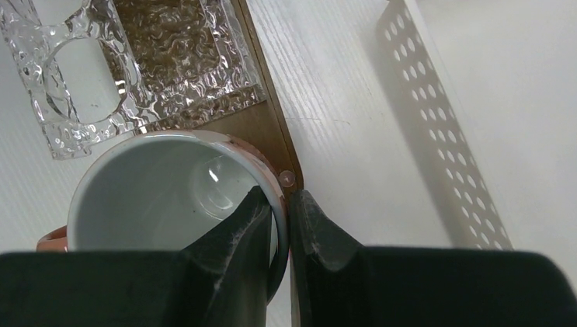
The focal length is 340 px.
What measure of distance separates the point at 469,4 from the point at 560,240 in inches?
7.62

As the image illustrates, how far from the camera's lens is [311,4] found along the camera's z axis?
0.794ft

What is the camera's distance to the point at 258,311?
94mm

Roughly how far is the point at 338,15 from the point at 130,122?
6.71 inches

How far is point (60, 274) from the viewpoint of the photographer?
0.106 ft

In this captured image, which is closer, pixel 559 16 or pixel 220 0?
pixel 220 0

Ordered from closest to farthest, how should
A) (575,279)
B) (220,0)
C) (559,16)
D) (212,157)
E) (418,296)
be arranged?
(418,296), (220,0), (212,157), (559,16), (575,279)

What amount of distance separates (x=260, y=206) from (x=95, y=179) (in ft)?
0.196

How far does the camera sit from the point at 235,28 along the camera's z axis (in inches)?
5.78

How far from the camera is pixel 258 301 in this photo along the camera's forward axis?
97 millimetres

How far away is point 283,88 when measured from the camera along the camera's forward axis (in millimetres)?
249

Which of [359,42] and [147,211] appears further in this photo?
[359,42]

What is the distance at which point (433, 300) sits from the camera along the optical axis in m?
0.031

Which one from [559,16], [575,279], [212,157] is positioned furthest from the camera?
[575,279]

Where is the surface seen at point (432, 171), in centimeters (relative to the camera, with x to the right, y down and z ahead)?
(10.8, 0.6, 25.3)

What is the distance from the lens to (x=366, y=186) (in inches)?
10.09

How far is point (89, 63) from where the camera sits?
0.247m

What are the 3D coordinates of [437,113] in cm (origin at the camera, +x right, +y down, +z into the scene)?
(8.9, -3.0, 19.9)

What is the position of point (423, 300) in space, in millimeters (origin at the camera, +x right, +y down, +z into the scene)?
(13, 13, 31)

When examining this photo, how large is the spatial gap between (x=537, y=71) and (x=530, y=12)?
0.143 feet

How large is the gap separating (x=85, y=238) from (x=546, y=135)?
30.3 cm

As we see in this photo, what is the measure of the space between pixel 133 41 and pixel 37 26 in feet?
0.263

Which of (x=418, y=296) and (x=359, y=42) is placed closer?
(x=418, y=296)
